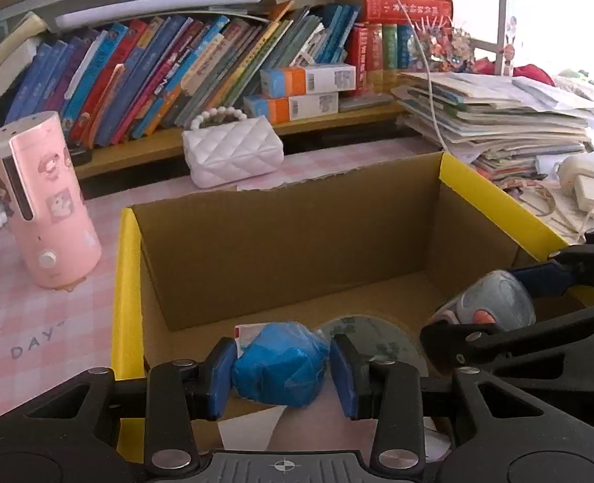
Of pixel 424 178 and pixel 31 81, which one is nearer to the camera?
pixel 424 178

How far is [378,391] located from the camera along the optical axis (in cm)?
9.5

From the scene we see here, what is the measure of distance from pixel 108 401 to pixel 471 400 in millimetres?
84

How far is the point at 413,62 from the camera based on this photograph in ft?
2.054

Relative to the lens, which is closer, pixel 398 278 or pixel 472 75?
pixel 398 278

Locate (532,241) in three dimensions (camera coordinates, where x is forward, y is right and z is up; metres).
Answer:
(0.207, 0.144, 0.001)

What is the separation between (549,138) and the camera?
46.7 cm

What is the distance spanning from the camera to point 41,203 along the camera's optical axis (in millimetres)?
289

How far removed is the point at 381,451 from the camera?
6.2cm

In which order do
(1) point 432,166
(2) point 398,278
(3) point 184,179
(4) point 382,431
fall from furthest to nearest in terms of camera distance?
(3) point 184,179
(2) point 398,278
(1) point 432,166
(4) point 382,431

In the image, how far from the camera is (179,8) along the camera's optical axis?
0.466m

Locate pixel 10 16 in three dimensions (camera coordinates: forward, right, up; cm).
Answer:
(39.2, -43.1, 34.8)

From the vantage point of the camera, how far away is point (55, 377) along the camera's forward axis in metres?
0.251

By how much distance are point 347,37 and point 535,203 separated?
411 millimetres

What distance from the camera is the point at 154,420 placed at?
0.226 ft

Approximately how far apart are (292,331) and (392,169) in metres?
0.172

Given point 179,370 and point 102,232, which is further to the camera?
point 102,232

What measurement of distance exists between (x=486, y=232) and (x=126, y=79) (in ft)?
1.705

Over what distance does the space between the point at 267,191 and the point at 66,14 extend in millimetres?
409

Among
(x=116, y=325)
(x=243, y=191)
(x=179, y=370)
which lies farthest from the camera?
(x=243, y=191)

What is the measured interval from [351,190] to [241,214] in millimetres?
79

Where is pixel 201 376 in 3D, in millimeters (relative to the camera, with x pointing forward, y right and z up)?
(98, -26, -36)

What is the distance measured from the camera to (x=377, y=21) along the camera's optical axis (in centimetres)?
62.0
